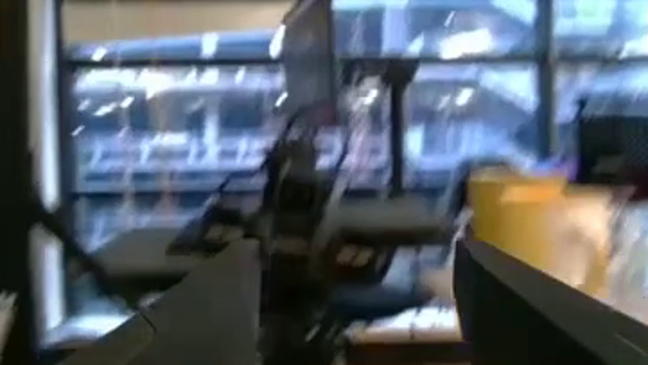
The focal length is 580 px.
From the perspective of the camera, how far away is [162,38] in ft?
12.294

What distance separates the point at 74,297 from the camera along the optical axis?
12.348 feet

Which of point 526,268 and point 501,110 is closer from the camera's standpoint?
point 526,268

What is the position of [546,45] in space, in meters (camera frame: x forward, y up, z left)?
(3.915, 0.920, -1.496)

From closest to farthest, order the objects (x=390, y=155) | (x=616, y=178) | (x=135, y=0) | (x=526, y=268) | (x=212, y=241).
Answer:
(x=526, y=268)
(x=212, y=241)
(x=390, y=155)
(x=616, y=178)
(x=135, y=0)

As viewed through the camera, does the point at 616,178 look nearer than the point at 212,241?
No

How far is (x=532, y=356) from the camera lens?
7.7 centimetres

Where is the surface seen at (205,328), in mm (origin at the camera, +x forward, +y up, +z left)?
(71, -18, 14)

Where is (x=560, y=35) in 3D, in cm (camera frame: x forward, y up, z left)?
(391.7, 99.4, -159.4)

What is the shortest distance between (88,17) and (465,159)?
2.661 m

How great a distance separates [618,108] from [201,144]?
8.056ft

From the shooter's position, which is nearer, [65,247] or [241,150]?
[65,247]

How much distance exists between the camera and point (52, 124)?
12.196 feet

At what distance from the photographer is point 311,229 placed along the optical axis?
0.615 m

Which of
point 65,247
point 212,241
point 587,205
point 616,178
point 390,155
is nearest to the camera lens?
point 587,205

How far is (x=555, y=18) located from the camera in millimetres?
3903

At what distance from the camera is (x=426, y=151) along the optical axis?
3938mm

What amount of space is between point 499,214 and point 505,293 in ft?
1.471

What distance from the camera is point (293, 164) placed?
655 mm

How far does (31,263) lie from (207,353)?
771 millimetres

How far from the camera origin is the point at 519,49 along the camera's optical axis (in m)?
3.909

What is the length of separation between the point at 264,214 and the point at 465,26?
11.710 ft

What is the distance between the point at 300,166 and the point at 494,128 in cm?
350.9
